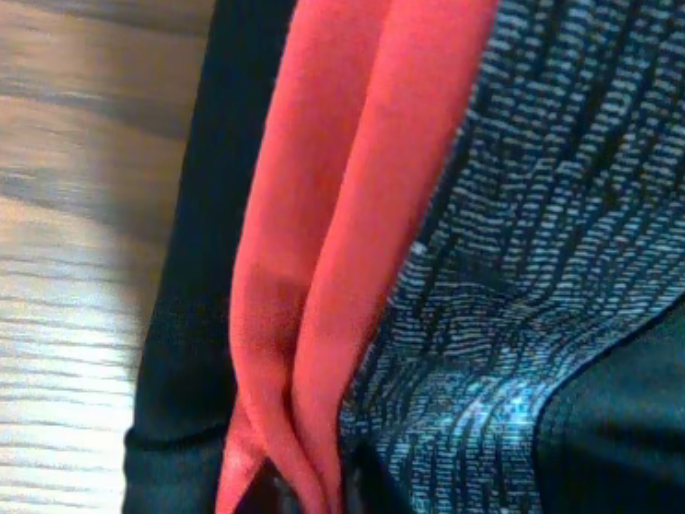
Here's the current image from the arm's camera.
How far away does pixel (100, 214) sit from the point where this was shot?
approximately 10.4 centimeters
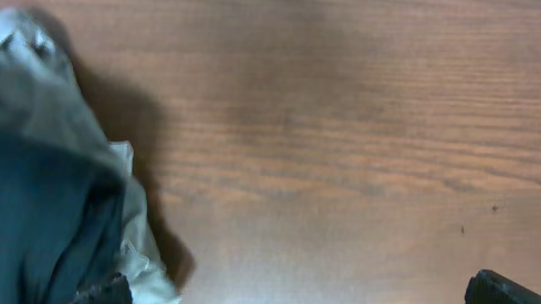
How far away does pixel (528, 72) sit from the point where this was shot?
approximately 34.6 centimeters
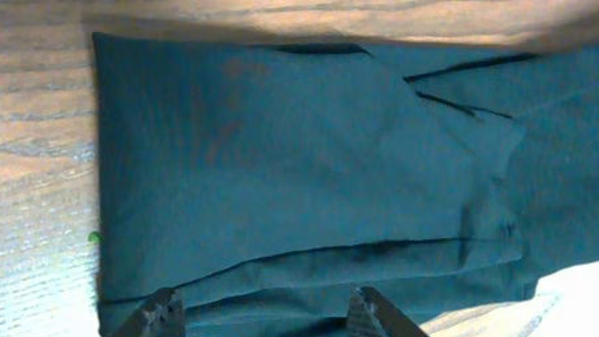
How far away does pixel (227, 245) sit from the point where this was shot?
approximately 24.1 centimeters
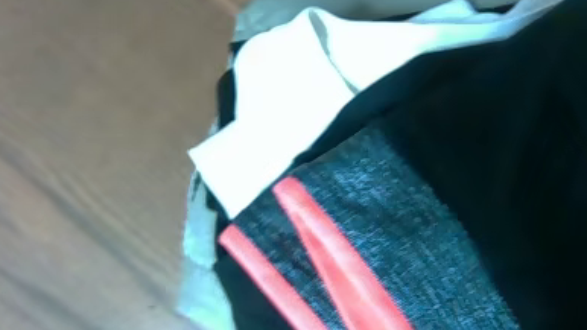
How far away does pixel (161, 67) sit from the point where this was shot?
approximately 39.2 centimeters
